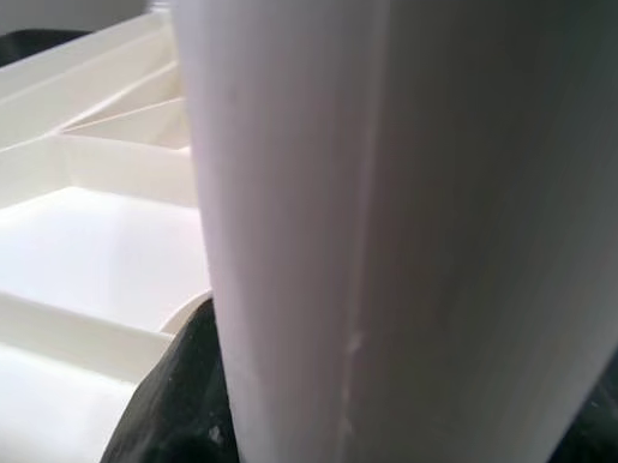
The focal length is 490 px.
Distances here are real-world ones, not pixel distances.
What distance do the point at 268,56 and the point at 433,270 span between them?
0.090 ft

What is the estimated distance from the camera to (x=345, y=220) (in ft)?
0.166

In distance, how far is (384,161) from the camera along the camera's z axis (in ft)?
0.154

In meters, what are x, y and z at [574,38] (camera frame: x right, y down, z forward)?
(0.023, -0.016, 0.041)

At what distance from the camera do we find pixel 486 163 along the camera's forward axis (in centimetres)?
4.6

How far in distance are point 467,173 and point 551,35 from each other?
1.3 centimetres

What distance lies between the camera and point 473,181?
47mm

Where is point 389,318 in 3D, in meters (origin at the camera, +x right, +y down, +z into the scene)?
(0.009, 0.010, 0.054)

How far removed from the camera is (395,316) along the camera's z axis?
0.178ft

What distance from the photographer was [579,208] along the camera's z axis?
49mm

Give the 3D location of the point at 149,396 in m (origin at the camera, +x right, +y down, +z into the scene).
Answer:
(-0.020, 0.021, 0.061)

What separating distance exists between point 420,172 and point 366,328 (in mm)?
19

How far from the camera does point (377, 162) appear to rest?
0.155 feet

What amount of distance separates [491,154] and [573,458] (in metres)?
0.040

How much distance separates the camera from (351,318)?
0.055 meters

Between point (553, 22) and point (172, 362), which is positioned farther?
point (172, 362)

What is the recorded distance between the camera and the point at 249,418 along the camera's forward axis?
0.060m

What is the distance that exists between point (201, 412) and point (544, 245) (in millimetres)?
43
